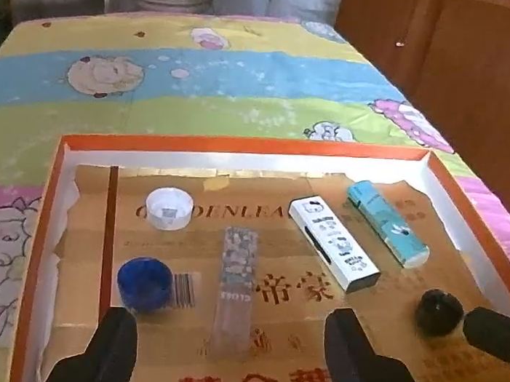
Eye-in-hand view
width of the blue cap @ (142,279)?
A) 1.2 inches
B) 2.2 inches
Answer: A)
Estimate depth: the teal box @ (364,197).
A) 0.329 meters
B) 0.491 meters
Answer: A)
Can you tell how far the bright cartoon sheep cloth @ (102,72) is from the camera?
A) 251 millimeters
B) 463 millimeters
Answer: B)
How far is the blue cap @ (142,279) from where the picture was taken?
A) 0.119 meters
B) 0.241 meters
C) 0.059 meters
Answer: B)
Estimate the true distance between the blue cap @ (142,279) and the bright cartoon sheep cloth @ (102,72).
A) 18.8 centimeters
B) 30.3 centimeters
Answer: B)
